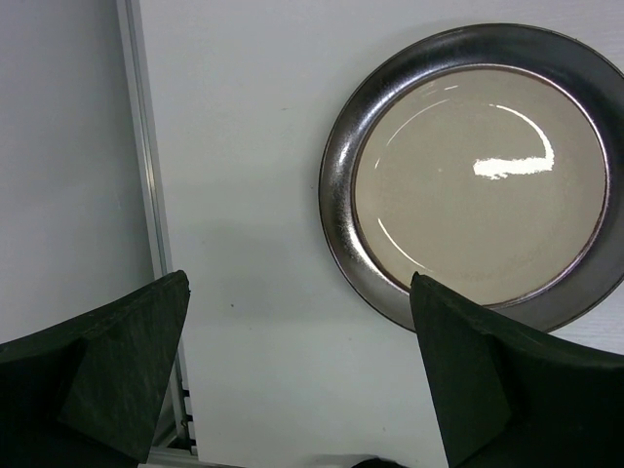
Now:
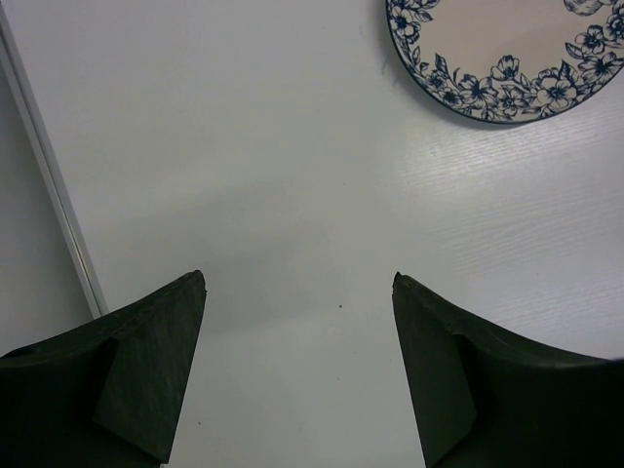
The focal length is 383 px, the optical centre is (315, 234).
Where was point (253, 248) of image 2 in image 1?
[345, 97]
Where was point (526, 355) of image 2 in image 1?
on the gripper
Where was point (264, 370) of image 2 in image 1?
[322, 256]
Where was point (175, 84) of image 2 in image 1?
out of view
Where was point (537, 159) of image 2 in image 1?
out of view
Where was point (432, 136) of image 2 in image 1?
out of view
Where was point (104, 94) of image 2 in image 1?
out of view
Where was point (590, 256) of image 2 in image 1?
out of view
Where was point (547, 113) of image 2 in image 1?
out of view
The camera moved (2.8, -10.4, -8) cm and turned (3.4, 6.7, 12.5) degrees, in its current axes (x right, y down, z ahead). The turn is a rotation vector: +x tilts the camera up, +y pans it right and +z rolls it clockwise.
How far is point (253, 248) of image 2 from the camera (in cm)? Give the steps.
Same point in image 1: (345, 97)
Lens distortion: small
With the camera's turn undone = (345, 97) rotated by (-3.4, -6.7, -12.5) degrees = (273, 123)
Disparity in y = 123 - 248 = -125 px
Pixels from centre = 123 - 234 = -111 px
Depth = (focal length · move down - pixels from centre · move ahead) / disparity = (383 · (-10.4) - (-111) · (-8)) / (-125) = (-3983.2 - 888) / (-125) = -4871.2 / (-125) = 39.0 cm
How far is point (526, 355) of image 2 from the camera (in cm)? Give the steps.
Same point in image 1: it moves with the camera, so can't triangulate
Depth by eye ≈ 7.0 cm
